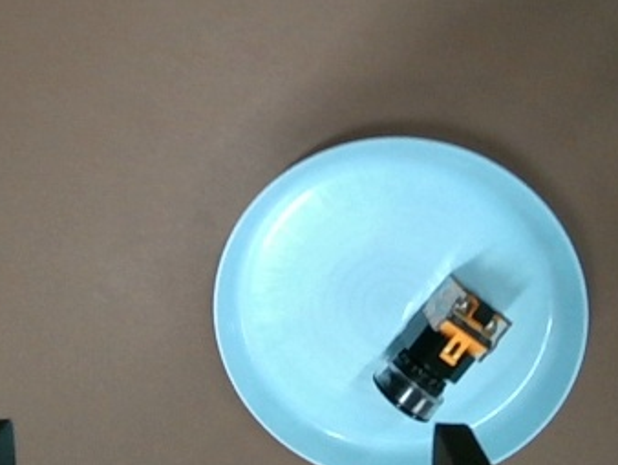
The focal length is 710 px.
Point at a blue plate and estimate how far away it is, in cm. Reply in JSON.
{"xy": [346, 242], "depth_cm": 36.2}
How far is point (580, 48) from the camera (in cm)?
32.9
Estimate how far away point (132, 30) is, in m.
0.362
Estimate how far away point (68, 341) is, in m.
0.408
